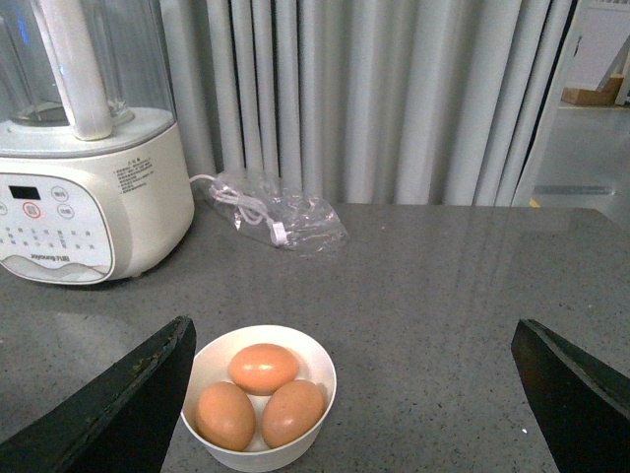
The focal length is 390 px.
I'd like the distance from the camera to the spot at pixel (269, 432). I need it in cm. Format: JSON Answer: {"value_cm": 27}
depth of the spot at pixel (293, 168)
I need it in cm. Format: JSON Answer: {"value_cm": 66}
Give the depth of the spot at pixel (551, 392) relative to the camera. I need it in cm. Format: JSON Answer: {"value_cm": 9}
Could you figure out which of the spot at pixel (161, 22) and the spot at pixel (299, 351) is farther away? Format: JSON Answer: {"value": "spot at pixel (161, 22)"}
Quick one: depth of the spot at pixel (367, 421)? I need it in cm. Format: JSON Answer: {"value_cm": 32}
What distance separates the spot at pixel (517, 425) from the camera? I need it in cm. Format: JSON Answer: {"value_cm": 31}
